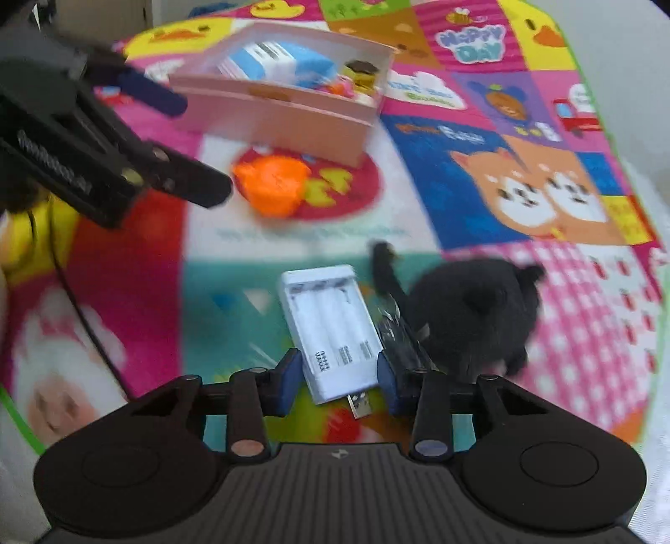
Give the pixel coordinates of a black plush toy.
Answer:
(472, 309)

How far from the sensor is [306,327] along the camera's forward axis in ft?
0.500

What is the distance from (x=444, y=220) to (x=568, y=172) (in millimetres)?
326

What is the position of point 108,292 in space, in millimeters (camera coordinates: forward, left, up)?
(164, 153, -7)

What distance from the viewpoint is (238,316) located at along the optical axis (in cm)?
17.9

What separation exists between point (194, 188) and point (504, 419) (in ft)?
0.433

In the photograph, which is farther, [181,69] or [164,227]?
[181,69]

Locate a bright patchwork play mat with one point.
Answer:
(482,175)

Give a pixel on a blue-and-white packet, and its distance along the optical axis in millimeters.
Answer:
(277, 60), 233 millimeters

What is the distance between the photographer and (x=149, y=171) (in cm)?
8.7

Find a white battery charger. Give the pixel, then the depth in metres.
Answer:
(331,330), 0.155 metres

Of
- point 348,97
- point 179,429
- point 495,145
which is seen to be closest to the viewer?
point 179,429

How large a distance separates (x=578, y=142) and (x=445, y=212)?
0.442 meters

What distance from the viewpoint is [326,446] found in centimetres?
5.8

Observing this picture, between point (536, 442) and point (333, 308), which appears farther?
point (333, 308)

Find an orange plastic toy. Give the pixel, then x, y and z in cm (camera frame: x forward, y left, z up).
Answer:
(273,185), at (20.4, 4.6, 6.6)

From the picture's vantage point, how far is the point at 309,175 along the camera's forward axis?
0.254 meters

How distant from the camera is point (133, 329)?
0.158m

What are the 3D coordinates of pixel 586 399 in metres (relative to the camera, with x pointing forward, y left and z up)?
(0.180, -0.203, -0.097)

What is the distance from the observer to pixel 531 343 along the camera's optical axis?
201 mm

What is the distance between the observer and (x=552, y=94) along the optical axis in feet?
1.404

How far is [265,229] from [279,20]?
0.573 meters

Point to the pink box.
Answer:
[277, 113]
